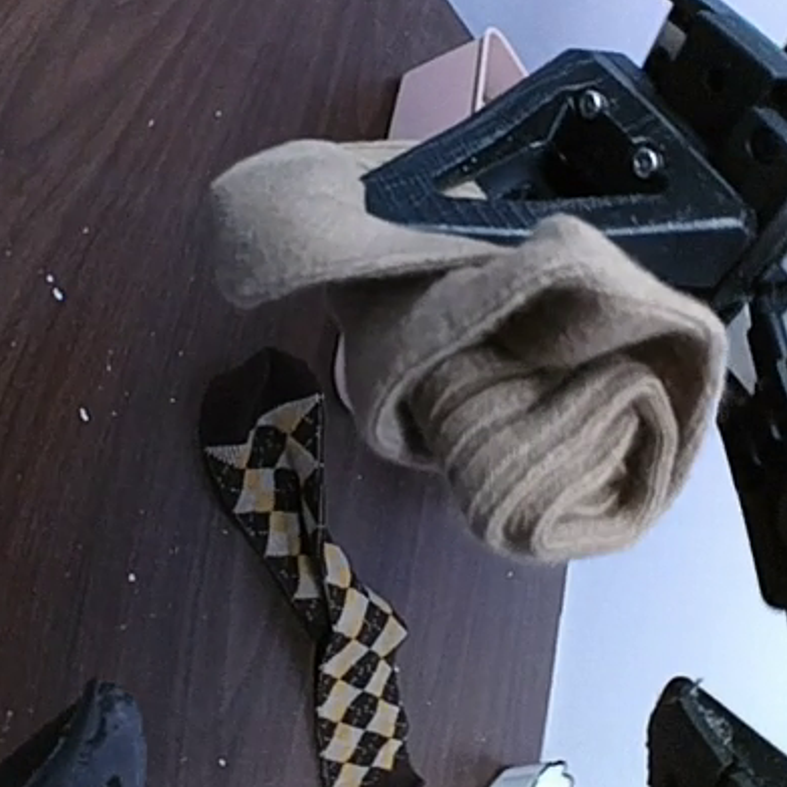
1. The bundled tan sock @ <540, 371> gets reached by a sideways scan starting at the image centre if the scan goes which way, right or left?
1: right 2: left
1: right
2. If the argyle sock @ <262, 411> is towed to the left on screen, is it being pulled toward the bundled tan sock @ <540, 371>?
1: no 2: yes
1: no
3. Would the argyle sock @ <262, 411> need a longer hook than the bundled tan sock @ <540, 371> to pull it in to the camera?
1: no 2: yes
2: yes
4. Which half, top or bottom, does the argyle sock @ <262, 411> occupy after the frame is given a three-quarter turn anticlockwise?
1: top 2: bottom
1: top
